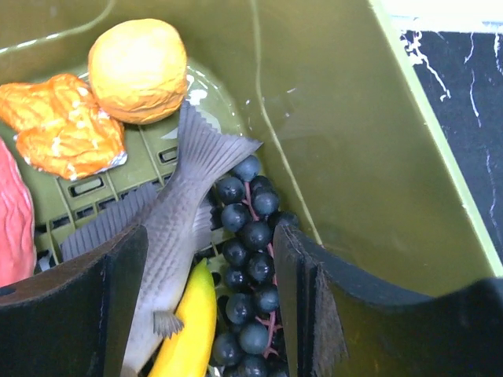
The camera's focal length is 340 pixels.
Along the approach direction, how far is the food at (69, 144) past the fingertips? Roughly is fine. 7cm
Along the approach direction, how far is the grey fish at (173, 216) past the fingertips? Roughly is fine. 3cm
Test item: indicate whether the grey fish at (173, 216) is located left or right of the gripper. left
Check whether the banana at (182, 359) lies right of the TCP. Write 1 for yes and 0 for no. 0
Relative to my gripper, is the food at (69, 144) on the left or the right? left
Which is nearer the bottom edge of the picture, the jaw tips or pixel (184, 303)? pixel (184, 303)
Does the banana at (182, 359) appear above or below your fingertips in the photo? below
